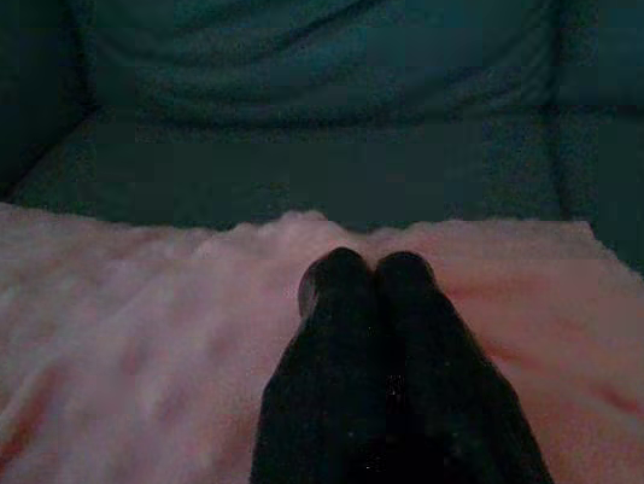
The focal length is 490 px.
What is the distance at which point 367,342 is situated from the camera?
0.067 m

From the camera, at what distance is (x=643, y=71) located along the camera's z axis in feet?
1.456

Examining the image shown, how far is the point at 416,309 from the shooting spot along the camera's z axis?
73 millimetres

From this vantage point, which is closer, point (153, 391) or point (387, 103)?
point (153, 391)

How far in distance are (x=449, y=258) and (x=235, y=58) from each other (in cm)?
41.0

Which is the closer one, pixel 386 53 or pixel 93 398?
pixel 93 398

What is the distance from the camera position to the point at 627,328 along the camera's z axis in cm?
11.3

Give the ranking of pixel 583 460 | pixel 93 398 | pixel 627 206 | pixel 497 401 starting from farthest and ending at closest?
1. pixel 627 206
2. pixel 93 398
3. pixel 583 460
4. pixel 497 401

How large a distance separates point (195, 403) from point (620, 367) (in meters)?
0.091

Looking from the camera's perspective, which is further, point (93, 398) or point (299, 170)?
point (299, 170)

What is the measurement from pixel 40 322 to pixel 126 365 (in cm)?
3.6

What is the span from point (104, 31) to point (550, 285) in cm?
53.4

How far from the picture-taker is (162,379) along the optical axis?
11.0 centimetres

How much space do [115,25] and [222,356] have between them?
498 mm

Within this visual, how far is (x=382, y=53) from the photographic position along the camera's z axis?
45.8 centimetres

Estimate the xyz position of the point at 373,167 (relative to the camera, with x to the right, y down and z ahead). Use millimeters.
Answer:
(47, -69, 454)

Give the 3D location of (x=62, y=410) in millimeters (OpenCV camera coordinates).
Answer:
(-59, 38, 112)

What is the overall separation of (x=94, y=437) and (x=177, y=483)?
0.079 ft

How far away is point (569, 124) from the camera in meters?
0.469

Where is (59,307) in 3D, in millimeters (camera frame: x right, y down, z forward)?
(-73, 18, 138)

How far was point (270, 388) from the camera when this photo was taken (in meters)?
0.065

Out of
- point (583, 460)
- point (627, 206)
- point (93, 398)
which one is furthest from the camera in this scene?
point (627, 206)

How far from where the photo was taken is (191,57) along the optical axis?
48.5 centimetres
